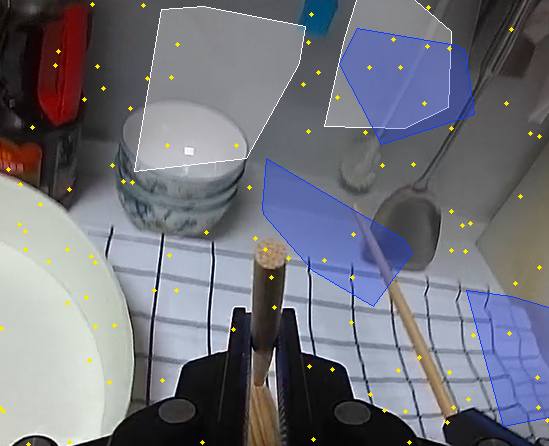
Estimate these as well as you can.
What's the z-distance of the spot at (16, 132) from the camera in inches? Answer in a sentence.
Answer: It's roughly 12.7 inches from the lens.
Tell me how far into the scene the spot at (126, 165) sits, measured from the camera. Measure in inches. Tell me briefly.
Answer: Somewhere near 14.7 inches.
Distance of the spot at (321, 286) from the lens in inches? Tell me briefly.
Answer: Maybe 17.2 inches.
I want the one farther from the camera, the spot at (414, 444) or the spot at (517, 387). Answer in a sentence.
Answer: The spot at (517, 387) is the more distant one.
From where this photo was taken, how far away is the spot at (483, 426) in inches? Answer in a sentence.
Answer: The camera is 7.5 inches from the spot at (483, 426).
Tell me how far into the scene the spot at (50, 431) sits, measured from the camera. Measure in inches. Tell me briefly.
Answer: Around 9.3 inches.
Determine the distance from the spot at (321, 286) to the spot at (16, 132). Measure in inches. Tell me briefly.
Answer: About 12.0 inches, straight-line.
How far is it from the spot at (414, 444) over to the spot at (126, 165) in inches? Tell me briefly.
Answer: About 13.7 inches.
